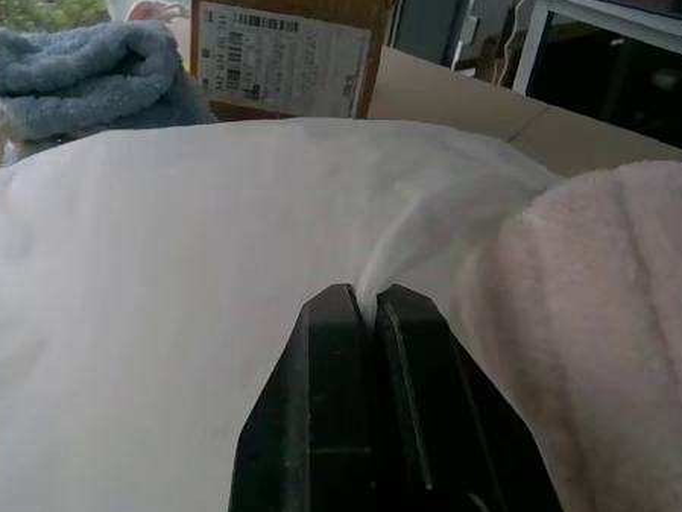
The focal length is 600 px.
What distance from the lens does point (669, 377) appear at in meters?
0.09

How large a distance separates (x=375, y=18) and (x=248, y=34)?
0.09 m

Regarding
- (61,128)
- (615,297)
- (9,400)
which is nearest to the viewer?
(615,297)

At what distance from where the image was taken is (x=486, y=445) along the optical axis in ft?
0.21

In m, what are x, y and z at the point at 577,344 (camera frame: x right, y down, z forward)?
(0.038, 0.014, 0.098)

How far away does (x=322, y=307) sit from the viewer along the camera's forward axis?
85 millimetres

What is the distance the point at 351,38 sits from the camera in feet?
1.43

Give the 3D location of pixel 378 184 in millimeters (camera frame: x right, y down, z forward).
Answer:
(9, -17, 146)

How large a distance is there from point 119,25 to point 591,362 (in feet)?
1.08

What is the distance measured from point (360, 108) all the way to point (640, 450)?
1.341 feet

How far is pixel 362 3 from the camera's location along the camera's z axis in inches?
16.69

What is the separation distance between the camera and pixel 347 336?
0.251 ft

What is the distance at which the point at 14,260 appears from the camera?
0.17 metres

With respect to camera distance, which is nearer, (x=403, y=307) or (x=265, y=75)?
(x=403, y=307)

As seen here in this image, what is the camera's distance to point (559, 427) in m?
0.10

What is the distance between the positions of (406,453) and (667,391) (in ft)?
0.16

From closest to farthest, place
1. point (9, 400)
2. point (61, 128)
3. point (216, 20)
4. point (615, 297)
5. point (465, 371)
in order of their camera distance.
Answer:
point (465, 371)
point (615, 297)
point (9, 400)
point (61, 128)
point (216, 20)

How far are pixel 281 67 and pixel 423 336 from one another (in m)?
0.41

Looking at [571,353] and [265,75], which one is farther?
[265,75]

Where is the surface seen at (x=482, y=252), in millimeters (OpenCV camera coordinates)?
(27, -1, 116)

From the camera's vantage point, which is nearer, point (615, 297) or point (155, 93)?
point (615, 297)

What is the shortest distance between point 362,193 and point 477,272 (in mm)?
42

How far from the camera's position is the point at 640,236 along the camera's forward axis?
0.332ft
